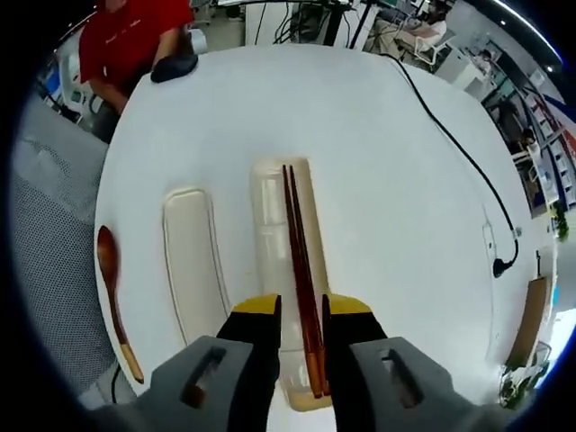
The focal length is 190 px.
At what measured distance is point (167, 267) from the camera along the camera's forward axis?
0.144 metres

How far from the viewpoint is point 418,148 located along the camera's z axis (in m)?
0.232

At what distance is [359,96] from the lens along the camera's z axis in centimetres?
24.7

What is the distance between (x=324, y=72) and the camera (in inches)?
10.15

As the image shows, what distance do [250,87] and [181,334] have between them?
311 mm

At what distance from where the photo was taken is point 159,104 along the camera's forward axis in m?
0.201

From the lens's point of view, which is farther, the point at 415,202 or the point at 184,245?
the point at 415,202

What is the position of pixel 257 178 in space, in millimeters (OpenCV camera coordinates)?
(-39, -32, 181)

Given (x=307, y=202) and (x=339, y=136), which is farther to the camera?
(x=339, y=136)

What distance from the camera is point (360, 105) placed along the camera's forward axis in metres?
0.240

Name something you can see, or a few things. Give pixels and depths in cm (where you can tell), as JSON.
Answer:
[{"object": "long pale cutlery case", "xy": [271, 224], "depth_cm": 16.8}, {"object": "white table", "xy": [387, 180], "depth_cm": 20.4}, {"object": "red shirt", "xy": [135, 40]}, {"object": "wooden spoon", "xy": [112, 292]}, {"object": "black mouse", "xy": [176, 65]}, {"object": "black cable", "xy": [471, 161]}]

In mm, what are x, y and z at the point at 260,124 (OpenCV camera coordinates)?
(-43, -101, 204)

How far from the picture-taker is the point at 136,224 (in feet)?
0.493

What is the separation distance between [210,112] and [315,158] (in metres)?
0.149

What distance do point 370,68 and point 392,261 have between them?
36.8 cm

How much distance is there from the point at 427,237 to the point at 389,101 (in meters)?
0.229

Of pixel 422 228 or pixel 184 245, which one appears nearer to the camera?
pixel 184 245

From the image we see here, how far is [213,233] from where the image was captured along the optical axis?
161 mm
